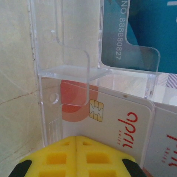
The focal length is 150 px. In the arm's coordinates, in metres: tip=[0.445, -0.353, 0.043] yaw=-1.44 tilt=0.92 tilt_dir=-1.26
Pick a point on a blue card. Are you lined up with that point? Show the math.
Blue card: pixel (143, 33)
Where the gripper would land if it went straight down: (63, 137)
Gap right in the picture ≈ 0.016 m
Gap up in the picture ≈ 0.066 m
Picture right, in the arm's axes = (cos(yaw), sin(yaw)) = (cos(-1.44), sin(-1.44)) = (0.130, -0.991)
Picture up, in the arm's axes = (-sin(yaw), cos(yaw)) = (0.991, 0.130)
Move = gap right · picture right + gap up · picture up = 0.016 · (0.130, -0.991) + 0.066 · (0.991, 0.130) = (0.067, -0.007) m
New position = tip + move = (0.445, -0.353) + (0.067, -0.007) = (0.512, -0.360) m
Length of the move = √(0.067² + (-0.007)²) = 0.067 m
Lined up (within 0.02 m)? 0.067 ≥ 0.02, so no
